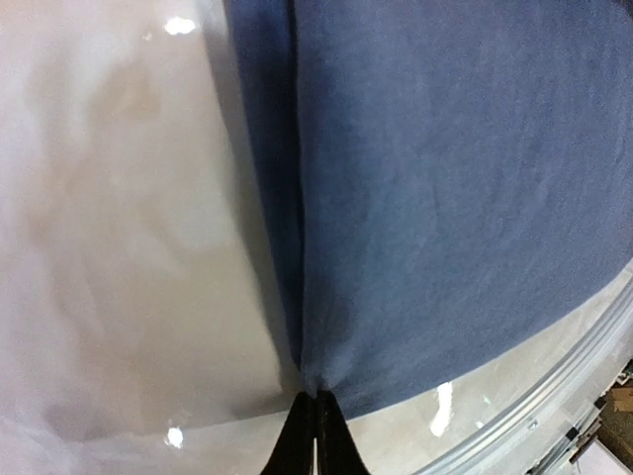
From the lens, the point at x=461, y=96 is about 7.5 centimeters away.
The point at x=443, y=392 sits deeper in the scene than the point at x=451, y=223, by 3.9 centimeters.
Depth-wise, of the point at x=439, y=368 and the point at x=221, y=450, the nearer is the point at x=221, y=450.
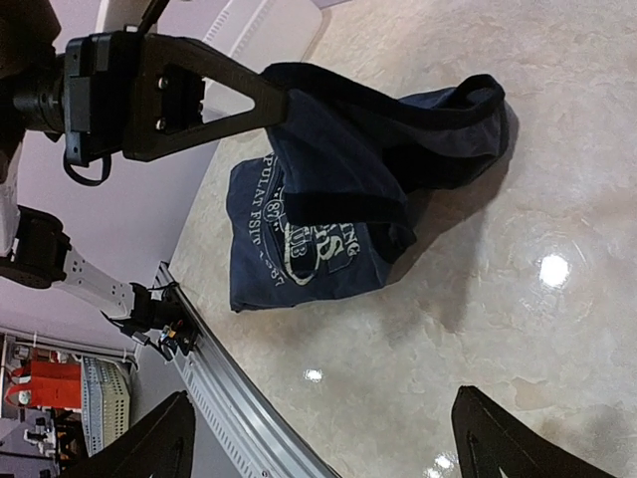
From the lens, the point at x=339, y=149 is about 17.5 centimeters away.
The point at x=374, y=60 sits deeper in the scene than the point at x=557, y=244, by 23.0 centimeters.
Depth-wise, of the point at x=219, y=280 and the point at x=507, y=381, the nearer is the point at x=507, y=381.
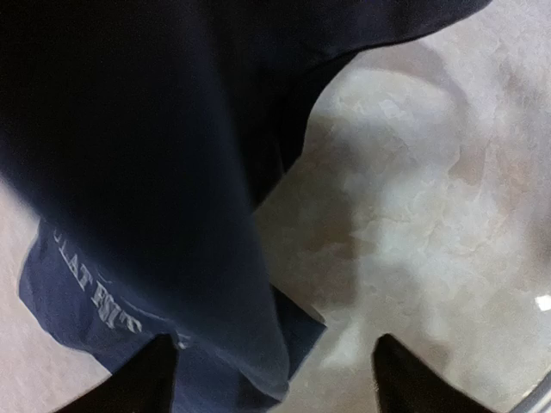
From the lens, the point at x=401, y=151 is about 20.3 centimeters away.
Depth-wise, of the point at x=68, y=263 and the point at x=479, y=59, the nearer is the point at x=479, y=59.
